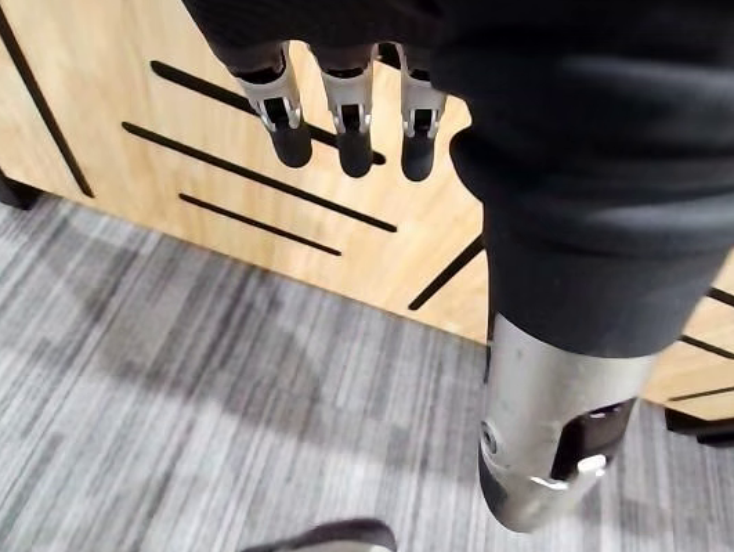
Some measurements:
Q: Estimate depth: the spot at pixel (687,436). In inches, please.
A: 30.9 inches
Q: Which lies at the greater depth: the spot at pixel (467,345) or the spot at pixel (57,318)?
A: the spot at pixel (467,345)
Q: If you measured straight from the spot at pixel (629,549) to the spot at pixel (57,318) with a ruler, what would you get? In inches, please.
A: 37.7 inches
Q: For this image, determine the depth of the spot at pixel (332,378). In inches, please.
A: 26.0 inches
